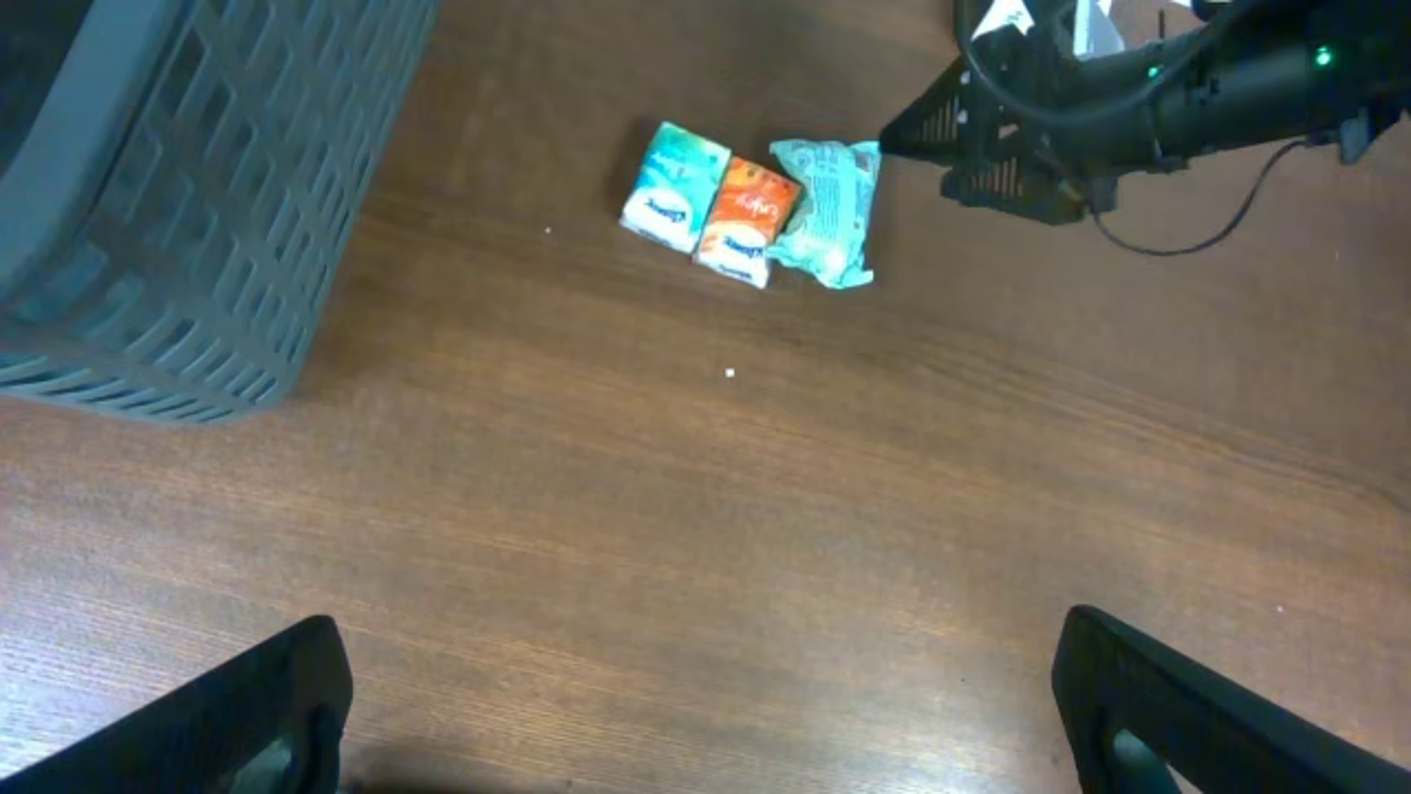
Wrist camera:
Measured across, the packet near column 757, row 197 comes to 0.05 m.
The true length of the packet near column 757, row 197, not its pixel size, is 0.07 m.
